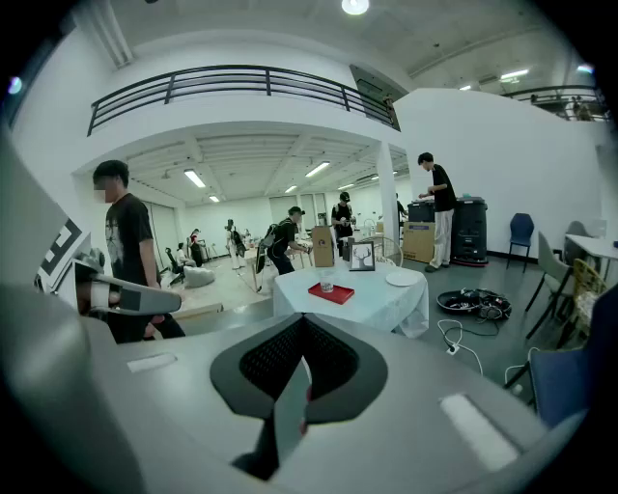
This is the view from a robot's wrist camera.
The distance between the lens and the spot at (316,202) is five hundred thirty-two centimetres.
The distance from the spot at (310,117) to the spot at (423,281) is two hundred thirty-five centimetres.
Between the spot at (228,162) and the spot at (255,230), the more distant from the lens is the spot at (255,230).
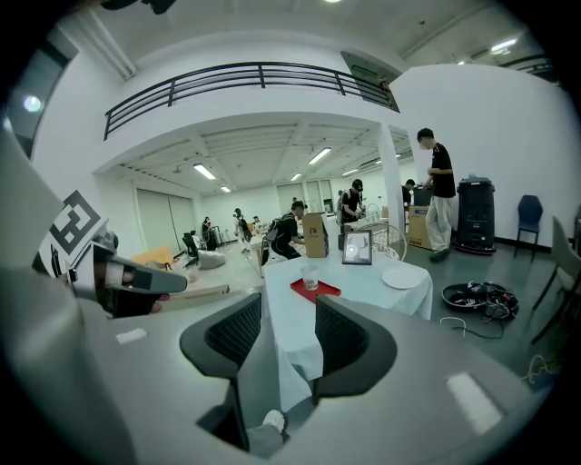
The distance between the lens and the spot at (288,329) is thirty-four centimetres.
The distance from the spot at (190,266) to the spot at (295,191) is four hundred fifty-two centimetres.
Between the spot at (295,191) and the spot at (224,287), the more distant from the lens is the spot at (295,191).
